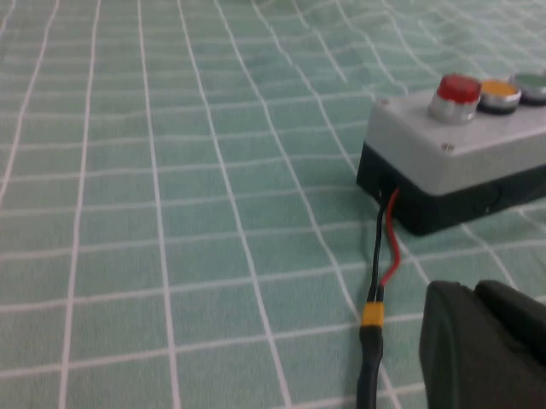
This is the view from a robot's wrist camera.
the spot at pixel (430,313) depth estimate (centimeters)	11.2
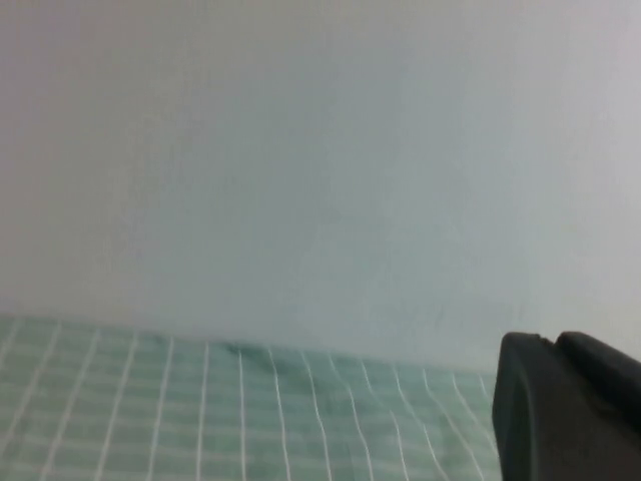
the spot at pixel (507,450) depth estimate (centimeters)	10.9
